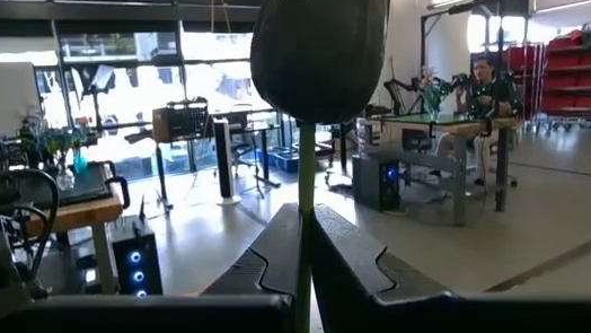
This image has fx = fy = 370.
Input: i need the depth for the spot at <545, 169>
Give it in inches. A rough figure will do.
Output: I'd say 169 inches.
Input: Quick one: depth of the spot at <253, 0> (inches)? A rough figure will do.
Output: Close to 194 inches.
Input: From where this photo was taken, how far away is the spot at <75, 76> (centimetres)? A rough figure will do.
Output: Depth: 392 centimetres.
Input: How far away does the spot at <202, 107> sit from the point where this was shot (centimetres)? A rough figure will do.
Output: Roughly 394 centimetres.
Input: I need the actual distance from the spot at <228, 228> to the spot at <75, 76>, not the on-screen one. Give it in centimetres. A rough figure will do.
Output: I get 251 centimetres.
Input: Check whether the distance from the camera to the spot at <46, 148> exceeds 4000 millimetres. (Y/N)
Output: N
